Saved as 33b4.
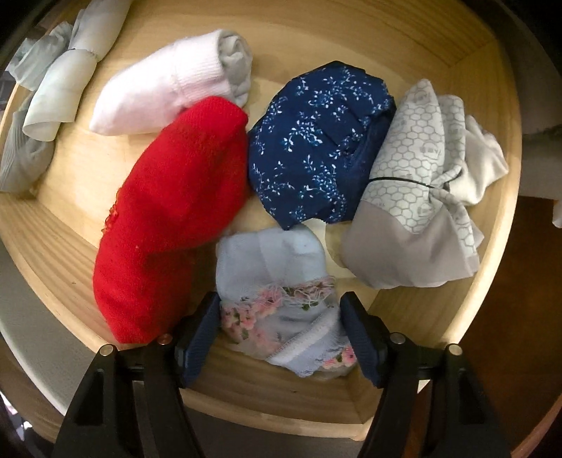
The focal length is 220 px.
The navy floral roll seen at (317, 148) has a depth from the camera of 8.6 centimeters.
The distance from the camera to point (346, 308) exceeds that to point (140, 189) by 3.1 centimeters.
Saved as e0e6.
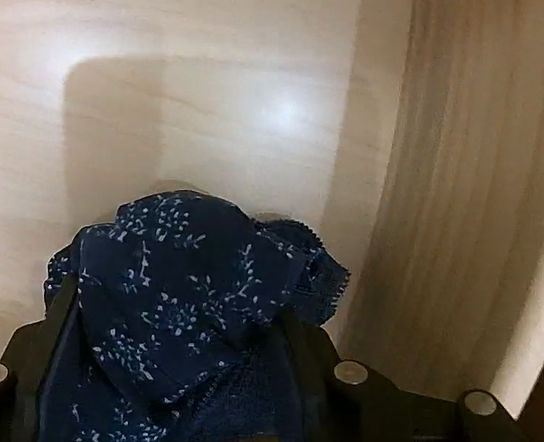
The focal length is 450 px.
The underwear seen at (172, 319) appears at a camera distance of 9.6 centimeters.
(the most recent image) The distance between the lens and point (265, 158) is 11.9 centimeters.
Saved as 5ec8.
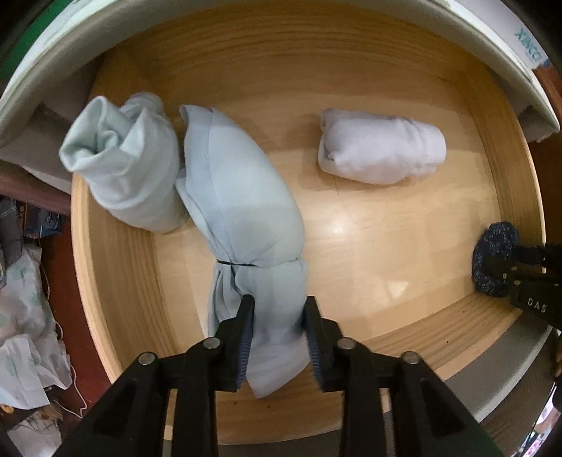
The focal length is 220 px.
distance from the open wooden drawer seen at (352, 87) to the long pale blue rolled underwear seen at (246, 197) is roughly 14.3 centimeters
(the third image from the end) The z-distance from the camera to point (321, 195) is 9.3 centimeters.
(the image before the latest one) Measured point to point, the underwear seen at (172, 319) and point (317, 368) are 3.4 centimeters apart.
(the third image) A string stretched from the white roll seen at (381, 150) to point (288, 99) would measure 8.9 centimeters.
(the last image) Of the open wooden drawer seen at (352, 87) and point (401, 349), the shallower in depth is point (401, 349).
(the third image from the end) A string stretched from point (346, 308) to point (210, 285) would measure 8.1 centimeters.
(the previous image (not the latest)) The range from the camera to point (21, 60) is 9.5 centimeters.
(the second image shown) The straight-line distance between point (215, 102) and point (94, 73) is 3.2 centimeters.
